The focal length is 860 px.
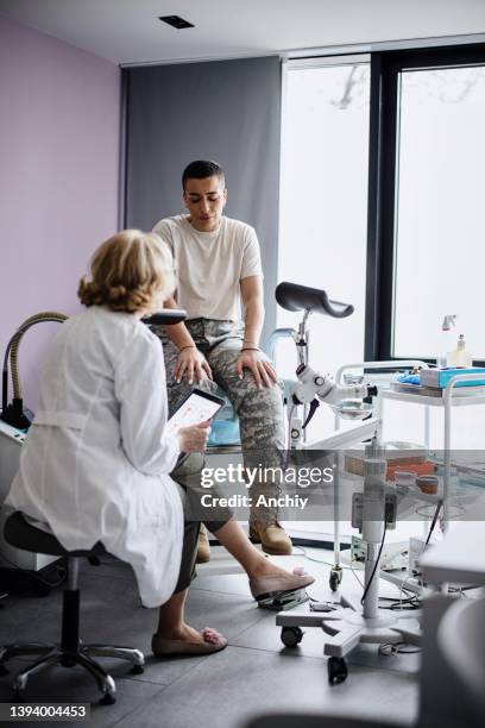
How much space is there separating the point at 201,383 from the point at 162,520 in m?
1.04

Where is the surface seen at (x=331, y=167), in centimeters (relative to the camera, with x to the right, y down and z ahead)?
(41, -90, 393)

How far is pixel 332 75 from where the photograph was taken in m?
3.94

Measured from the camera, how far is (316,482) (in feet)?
9.12

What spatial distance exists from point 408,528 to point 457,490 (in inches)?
44.1

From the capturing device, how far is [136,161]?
4180 millimetres

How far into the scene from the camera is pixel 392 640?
8.16ft

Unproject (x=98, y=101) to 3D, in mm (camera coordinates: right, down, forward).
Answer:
(-680, -1233, 4031)

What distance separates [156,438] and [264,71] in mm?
2439

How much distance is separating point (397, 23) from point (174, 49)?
1033 millimetres

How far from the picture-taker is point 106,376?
1979 mm

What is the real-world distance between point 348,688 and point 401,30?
100.0 inches

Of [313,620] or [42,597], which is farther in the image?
[42,597]

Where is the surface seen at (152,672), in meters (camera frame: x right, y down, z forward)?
(-0.25, 0.86, 2.40)

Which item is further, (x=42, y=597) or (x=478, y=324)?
(x=478, y=324)

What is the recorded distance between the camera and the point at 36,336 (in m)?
3.77

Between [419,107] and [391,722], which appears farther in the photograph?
[419,107]

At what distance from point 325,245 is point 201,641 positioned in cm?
205

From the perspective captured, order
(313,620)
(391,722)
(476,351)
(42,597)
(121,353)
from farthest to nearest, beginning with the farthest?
(476,351)
(42,597)
(313,620)
(121,353)
(391,722)

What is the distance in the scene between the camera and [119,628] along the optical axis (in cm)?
276

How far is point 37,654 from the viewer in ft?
7.70

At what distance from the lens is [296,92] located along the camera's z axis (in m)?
3.99

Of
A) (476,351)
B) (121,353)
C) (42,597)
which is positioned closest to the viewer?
(121,353)
